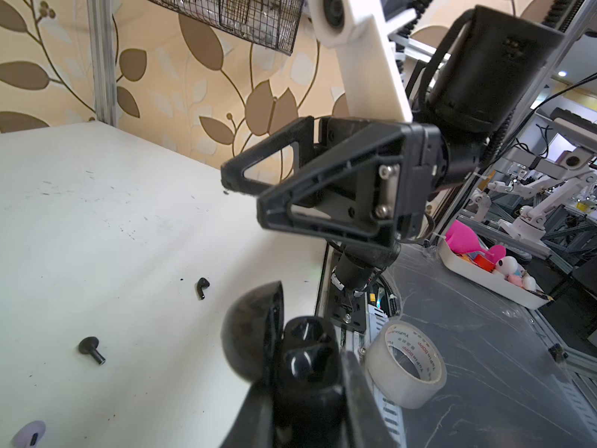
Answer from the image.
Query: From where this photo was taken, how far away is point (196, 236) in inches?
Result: 18.3 in.
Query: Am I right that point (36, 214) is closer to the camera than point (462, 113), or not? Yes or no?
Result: No.
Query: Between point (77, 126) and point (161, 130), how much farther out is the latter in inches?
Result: 4.3 in.
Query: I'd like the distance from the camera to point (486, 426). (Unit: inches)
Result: 13.0 in.
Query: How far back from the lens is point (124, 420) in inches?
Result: 9.4 in.
